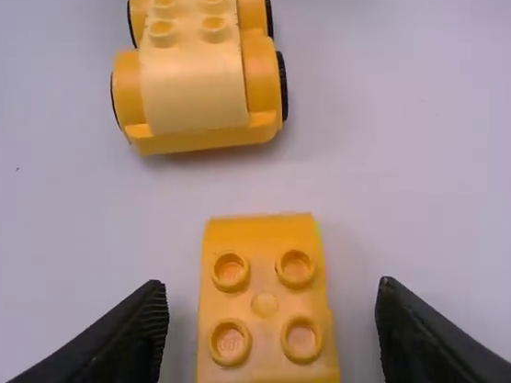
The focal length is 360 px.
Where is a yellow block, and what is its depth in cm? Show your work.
Position in the image: (265, 323)
Opposite edges: (199, 298), (326, 298)
Apparent span = 326 − 199 = 127 px
True span ≈ 3.0 cm
Distance = focal length × true span / apparent span = 360 × 3.0 / 127 = 8.5 cm
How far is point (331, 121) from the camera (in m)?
0.15
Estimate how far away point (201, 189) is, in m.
0.13
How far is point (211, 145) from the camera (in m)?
0.12
